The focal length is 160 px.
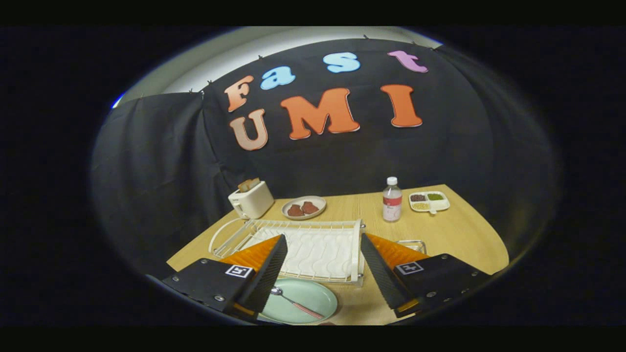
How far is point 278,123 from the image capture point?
0.722 metres

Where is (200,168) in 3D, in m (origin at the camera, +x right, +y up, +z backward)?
(-0.800, 0.106, -0.877)

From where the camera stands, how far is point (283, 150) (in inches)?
30.76

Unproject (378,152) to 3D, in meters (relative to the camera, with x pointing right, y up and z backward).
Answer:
(0.266, 0.149, -0.654)

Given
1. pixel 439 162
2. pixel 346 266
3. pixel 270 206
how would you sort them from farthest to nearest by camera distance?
pixel 270 206
pixel 439 162
pixel 346 266

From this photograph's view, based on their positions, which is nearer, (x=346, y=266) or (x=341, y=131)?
(x=346, y=266)

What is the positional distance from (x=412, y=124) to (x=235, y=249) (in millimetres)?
885

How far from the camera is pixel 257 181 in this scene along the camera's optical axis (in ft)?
2.385

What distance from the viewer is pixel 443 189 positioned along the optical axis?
55.9cm

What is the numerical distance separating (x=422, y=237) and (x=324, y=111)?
0.660m

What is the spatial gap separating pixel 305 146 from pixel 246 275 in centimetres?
71.6

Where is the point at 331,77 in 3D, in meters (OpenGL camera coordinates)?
(0.061, 0.520, -0.553)

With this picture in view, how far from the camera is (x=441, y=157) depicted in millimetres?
564

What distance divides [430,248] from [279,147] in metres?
0.789

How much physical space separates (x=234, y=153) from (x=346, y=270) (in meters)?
0.925

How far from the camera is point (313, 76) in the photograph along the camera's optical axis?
1.856 feet

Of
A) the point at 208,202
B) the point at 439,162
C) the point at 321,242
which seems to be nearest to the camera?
the point at 321,242

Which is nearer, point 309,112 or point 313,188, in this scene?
point 309,112

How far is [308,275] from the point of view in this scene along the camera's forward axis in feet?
1.113

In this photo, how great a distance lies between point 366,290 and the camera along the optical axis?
261 mm

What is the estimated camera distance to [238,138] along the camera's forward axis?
2.724ft

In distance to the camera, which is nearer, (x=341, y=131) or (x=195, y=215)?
(x=341, y=131)

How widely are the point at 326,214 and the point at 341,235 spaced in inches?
6.47
